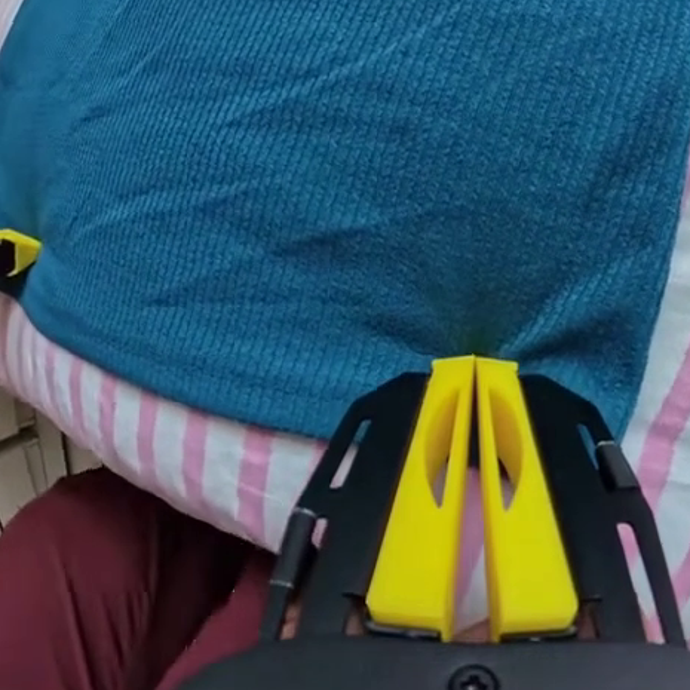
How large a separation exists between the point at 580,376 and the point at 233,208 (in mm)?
150

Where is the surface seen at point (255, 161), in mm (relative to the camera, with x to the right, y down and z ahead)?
(-40, -74, 165)

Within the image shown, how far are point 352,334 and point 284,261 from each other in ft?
0.130

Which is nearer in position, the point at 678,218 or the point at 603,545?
the point at 603,545

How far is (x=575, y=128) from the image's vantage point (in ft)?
0.391

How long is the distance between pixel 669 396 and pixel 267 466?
165mm

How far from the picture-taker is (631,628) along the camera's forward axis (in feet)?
0.142

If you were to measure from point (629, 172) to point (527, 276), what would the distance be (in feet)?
0.172

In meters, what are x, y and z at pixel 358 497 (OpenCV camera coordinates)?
(0.002, 0.030, 0.079)

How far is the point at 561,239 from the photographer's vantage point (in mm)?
126

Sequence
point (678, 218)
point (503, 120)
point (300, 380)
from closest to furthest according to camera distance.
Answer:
1. point (678, 218)
2. point (503, 120)
3. point (300, 380)

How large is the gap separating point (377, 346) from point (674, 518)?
138mm

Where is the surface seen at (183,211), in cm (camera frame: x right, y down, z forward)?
(-7.4, -5.8, 17.9)

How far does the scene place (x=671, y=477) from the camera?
119 mm

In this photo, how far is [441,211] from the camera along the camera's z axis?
5.52 inches

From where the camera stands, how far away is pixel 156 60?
183mm

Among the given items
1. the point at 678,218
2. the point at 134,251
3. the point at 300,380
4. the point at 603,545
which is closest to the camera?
the point at 603,545

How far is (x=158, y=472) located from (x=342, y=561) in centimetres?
16.8

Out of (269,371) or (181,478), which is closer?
(269,371)

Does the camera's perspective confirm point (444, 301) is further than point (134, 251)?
No

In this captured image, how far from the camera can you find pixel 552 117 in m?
0.122

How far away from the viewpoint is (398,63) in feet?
0.458

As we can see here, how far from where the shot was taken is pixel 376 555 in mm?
67
